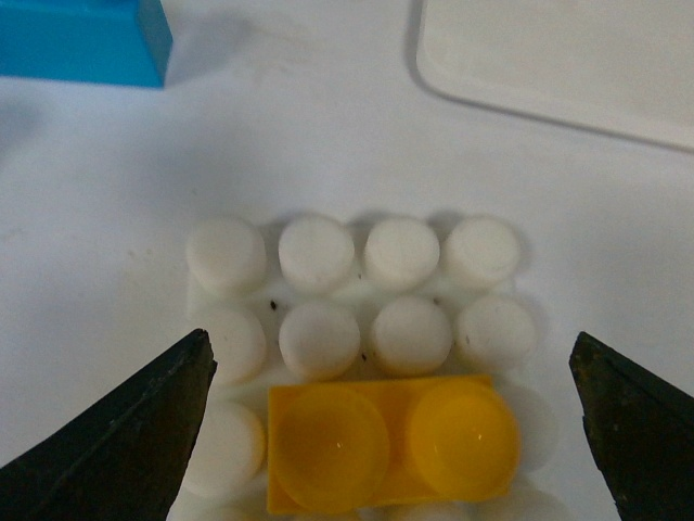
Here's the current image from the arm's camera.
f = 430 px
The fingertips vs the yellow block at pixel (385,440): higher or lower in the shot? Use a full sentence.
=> The fingertips are higher in the shot.
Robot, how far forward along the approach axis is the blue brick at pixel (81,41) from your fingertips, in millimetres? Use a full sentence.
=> To be level with the blue brick at pixel (81,41), the gripper must still advance 116 millimetres.
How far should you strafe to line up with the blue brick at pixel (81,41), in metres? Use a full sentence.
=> The left/right gap between the gripper fingers and the blue brick at pixel (81,41) measures 0.117 metres left.
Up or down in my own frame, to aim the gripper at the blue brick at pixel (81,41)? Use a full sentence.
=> To aim directly at the blue brick at pixel (81,41), the end effector must shift, in its own frame, up.
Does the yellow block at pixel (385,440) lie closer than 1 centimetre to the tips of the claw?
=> no
